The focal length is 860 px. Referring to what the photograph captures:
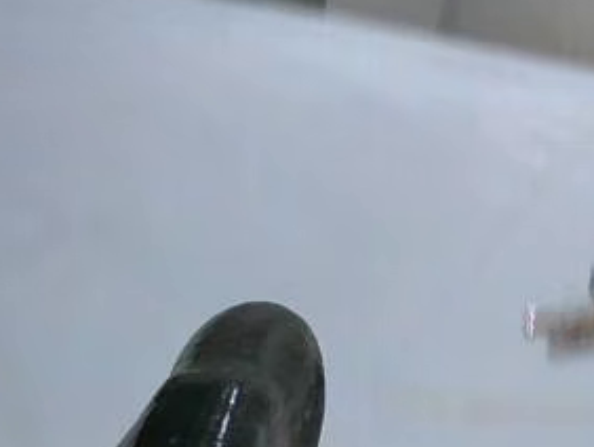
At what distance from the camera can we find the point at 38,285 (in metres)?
0.260

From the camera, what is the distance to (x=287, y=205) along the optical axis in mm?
372

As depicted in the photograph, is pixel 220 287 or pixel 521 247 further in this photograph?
pixel 521 247

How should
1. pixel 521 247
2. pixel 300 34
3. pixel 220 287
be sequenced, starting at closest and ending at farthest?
pixel 220 287 < pixel 521 247 < pixel 300 34

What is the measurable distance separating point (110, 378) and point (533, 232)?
24.6 cm

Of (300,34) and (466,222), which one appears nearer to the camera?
(466,222)

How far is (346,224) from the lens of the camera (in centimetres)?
36.3

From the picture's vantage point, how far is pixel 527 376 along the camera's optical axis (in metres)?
0.266

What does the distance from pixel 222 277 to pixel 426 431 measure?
0.311ft

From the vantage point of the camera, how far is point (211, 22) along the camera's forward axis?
2.511 feet

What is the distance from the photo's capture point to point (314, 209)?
376 millimetres

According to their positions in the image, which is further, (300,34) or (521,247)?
(300,34)

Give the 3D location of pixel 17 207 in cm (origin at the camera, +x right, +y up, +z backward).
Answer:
(-9.4, 0.5, -31.1)

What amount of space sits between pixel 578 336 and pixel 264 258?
0.117 metres

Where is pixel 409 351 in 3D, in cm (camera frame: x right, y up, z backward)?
(3.6, -4.0, -26.9)

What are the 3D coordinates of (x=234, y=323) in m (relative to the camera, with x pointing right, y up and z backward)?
(-0.007, -0.012, -0.100)

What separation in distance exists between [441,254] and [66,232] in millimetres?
147

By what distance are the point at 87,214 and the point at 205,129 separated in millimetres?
149

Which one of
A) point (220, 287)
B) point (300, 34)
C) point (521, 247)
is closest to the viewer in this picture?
point (220, 287)

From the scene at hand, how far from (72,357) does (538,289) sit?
18.8 cm

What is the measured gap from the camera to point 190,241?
31.5 cm

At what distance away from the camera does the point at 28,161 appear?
356mm

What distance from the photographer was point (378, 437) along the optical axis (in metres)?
0.221
